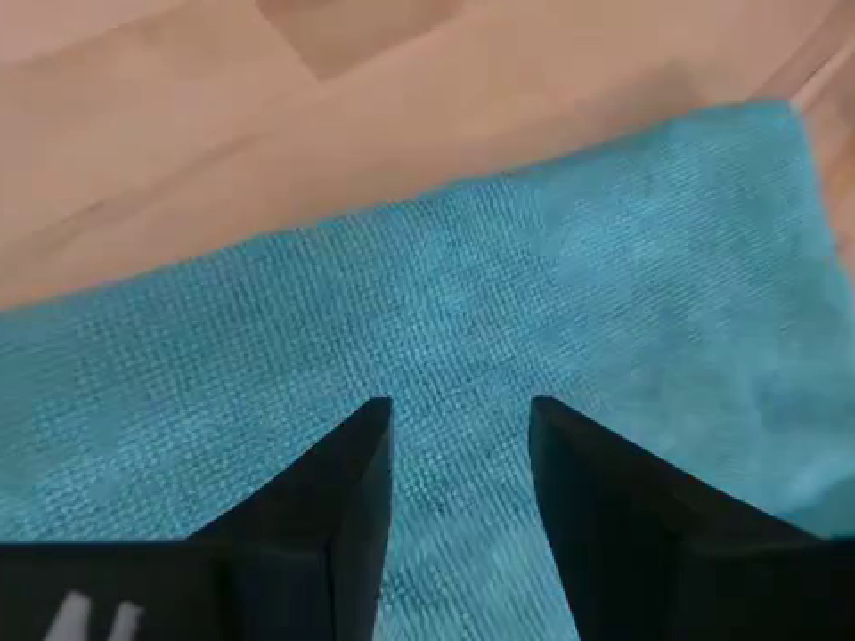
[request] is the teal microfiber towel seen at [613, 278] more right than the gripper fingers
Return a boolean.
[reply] true
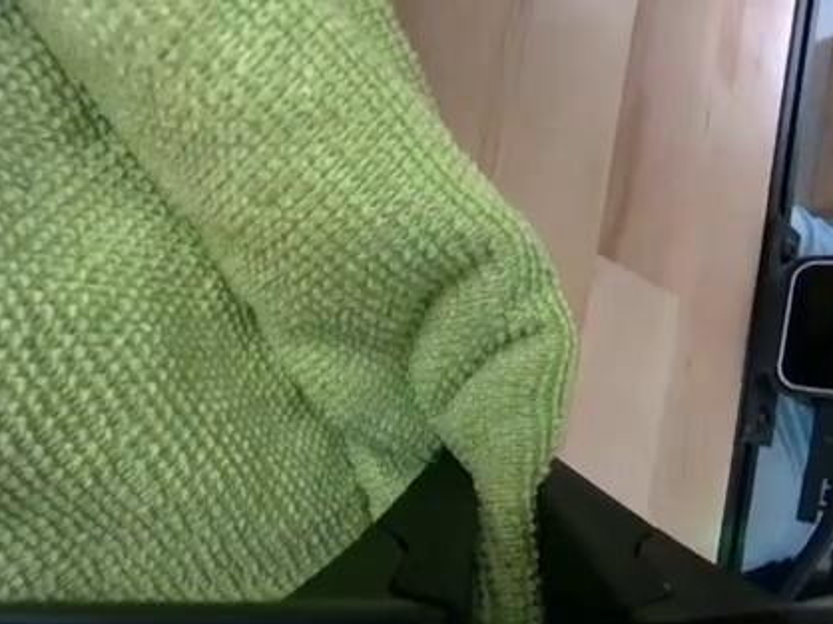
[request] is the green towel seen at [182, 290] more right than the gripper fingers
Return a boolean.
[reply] false
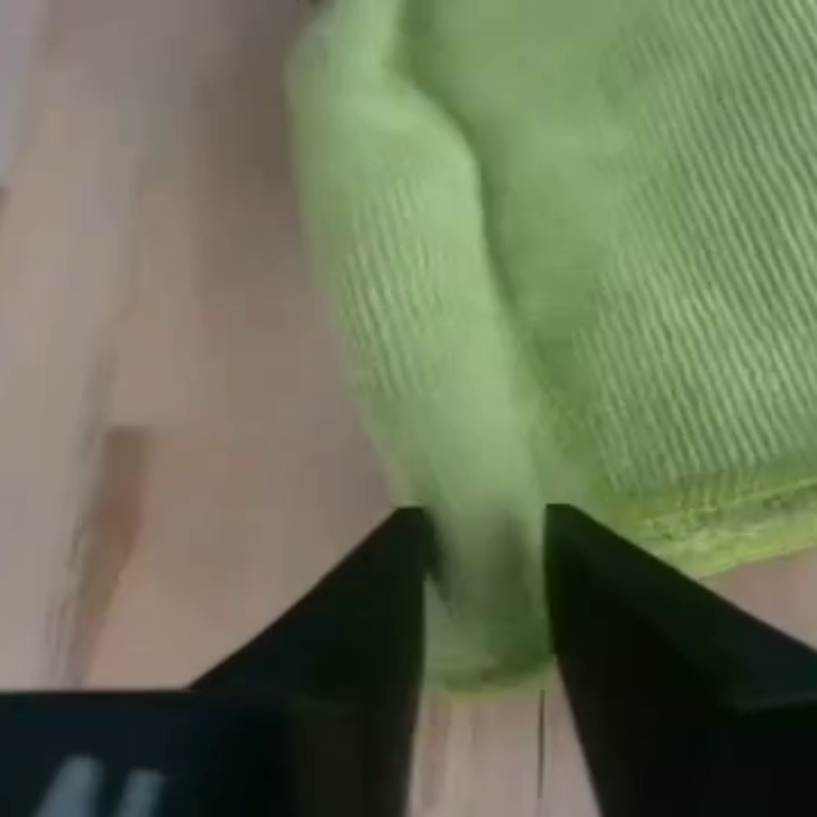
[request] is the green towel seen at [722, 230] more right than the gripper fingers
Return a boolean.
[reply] true
